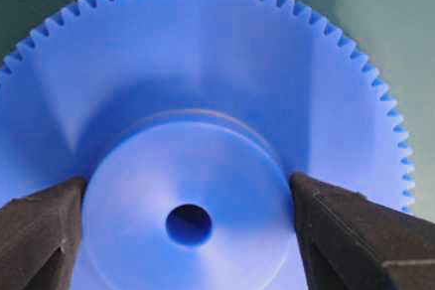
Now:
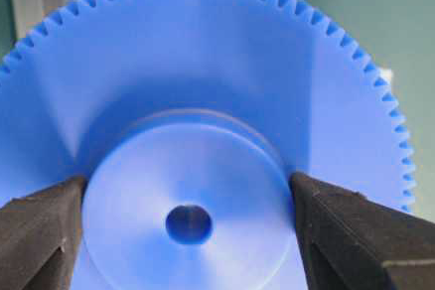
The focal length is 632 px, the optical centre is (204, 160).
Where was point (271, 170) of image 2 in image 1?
moved
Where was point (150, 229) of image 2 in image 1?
moved
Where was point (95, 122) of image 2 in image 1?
moved
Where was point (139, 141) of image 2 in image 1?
moved
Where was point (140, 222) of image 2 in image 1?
moved
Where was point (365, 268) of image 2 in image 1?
on the gripper
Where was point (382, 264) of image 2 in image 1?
on the gripper
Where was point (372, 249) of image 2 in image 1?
on the gripper
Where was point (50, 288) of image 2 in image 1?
on the gripper
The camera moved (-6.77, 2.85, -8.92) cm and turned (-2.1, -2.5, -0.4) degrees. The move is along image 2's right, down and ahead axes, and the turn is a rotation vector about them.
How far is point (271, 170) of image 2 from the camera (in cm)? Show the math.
In image 1: it moved, so can't triangulate
Estimated depth ≈ 15.6 cm
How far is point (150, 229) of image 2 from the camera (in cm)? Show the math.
In image 1: it moved, so can't triangulate
Estimated depth ≈ 16.1 cm
